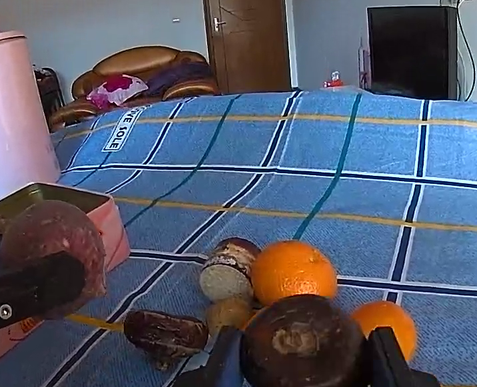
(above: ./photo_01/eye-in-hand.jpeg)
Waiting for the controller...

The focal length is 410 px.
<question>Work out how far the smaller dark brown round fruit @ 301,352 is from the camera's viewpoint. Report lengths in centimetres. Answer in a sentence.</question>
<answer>From the viewpoint of this photo, the smaller dark brown round fruit @ 301,352 is 10.5 cm away.</answer>
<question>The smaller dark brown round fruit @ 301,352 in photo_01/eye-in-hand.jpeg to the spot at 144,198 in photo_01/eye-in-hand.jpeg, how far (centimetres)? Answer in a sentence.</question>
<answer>distance from the smaller dark brown round fruit @ 301,352 in photo_01/eye-in-hand.jpeg to the spot at 144,198 in photo_01/eye-in-hand.jpeg is roughly 32.3 cm</answer>
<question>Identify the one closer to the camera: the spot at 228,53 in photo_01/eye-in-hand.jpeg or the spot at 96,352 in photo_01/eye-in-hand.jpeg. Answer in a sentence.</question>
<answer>Depth-wise, of the spot at 228,53 in photo_01/eye-in-hand.jpeg and the spot at 96,352 in photo_01/eye-in-hand.jpeg, the nearer is the spot at 96,352 in photo_01/eye-in-hand.jpeg.</answer>
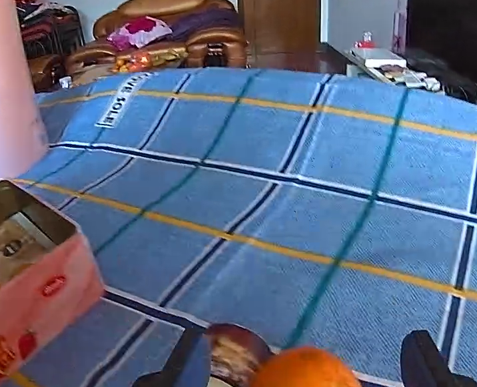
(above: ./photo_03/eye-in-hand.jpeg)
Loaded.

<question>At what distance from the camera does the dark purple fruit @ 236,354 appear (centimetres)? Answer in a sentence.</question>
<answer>From the lens, the dark purple fruit @ 236,354 is about 16.1 cm away.</answer>
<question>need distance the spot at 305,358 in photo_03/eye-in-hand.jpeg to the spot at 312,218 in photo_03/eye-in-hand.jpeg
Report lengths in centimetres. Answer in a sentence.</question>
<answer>A string stretched from the spot at 305,358 in photo_03/eye-in-hand.jpeg to the spot at 312,218 in photo_03/eye-in-hand.jpeg would measure 15.0 cm.</answer>
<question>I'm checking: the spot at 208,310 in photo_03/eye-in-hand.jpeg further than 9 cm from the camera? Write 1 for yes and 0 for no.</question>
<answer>1</answer>
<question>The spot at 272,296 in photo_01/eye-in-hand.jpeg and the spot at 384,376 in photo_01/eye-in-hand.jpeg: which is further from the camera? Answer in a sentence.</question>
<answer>Comparing the spot at 272,296 in photo_01/eye-in-hand.jpeg with the spot at 384,376 in photo_01/eye-in-hand.jpeg, the object at greater depth is the spot at 272,296 in photo_01/eye-in-hand.jpeg.</answer>
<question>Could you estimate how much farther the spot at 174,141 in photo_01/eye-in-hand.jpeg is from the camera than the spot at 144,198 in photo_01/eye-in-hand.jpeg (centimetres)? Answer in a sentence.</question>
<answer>Along the optical axis, the spot at 174,141 in photo_01/eye-in-hand.jpeg is offset behind the spot at 144,198 in photo_01/eye-in-hand.jpeg by 9.2 cm.</answer>
